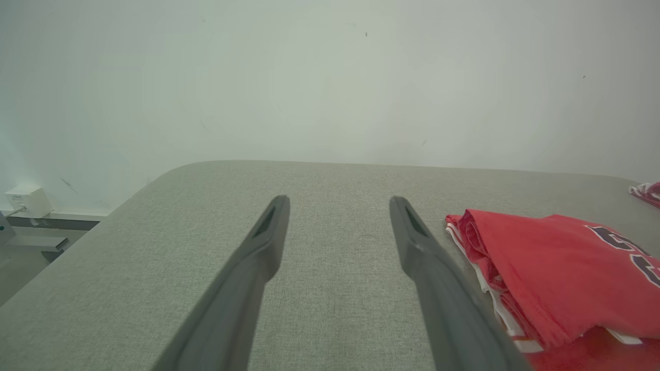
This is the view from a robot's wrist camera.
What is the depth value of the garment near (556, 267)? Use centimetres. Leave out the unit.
21.4

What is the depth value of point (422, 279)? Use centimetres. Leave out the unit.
7.8

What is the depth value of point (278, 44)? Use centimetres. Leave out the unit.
55.8

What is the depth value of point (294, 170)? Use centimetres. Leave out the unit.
46.1

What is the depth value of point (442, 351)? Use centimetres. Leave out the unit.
6.3

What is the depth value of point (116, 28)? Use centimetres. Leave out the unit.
53.3

